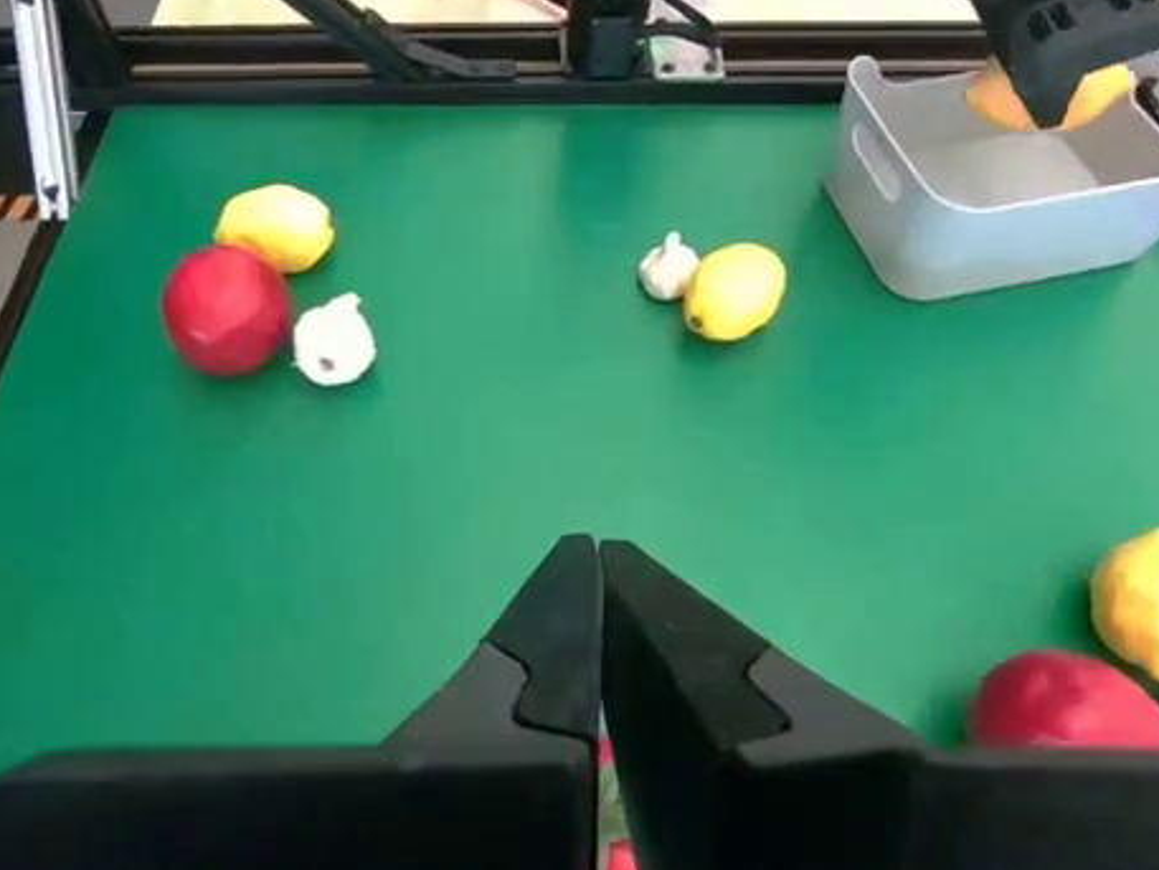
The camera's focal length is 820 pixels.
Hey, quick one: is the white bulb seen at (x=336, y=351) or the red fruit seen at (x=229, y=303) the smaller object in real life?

white bulb

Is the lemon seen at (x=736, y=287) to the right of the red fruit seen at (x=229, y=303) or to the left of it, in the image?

right

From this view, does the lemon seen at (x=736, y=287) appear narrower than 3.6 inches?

Yes.

